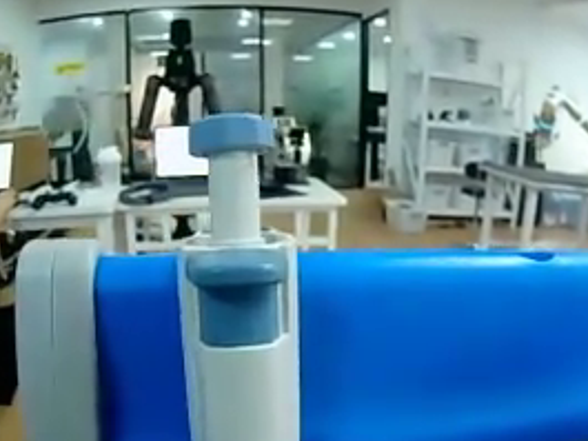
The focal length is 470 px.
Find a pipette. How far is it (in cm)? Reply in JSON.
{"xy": [242, 395], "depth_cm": 8.9}
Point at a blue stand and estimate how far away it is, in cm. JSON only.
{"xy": [500, 360], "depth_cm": 12.2}
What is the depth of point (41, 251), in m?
0.114
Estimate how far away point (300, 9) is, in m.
5.000
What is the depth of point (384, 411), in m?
0.122
